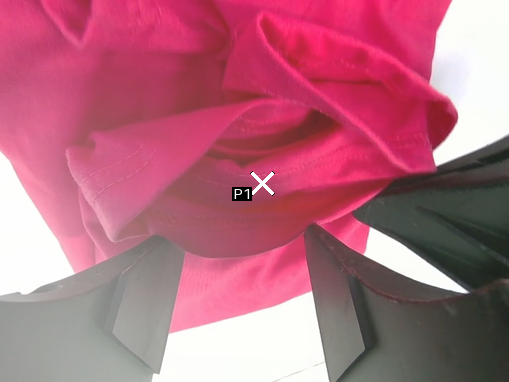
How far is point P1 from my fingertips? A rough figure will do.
From the end effector fingertips to point P1 it is 3 cm.

